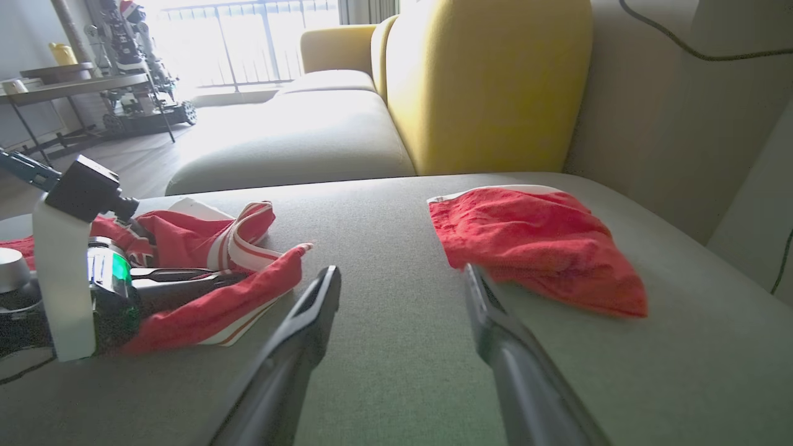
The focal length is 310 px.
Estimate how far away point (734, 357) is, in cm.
22.6
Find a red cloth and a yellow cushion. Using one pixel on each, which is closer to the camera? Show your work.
Red cloth: pixel (518, 233), depth ≈ 27.4 cm
Yellow cushion: pixel (488, 57), depth ≈ 55.5 cm
Compare the depths: 27.4 < 55.5
Closer to the camera: red cloth
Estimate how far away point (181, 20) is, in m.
3.200
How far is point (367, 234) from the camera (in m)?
0.351
